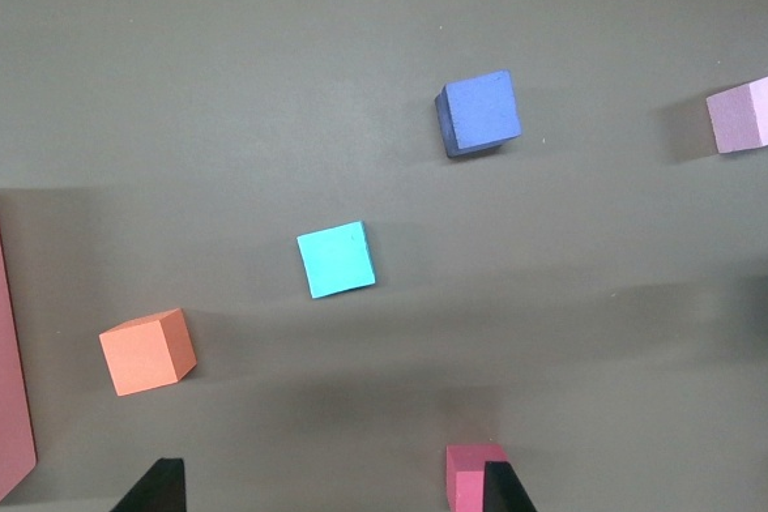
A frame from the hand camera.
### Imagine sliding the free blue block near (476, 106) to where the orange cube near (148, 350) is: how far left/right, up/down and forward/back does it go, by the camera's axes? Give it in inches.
left by 11.9, down by 8.7, forward by 0.8

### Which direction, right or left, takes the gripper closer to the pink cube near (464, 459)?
right

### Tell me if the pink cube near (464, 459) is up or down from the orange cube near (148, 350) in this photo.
down

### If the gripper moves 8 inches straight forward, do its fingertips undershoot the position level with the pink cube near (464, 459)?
yes

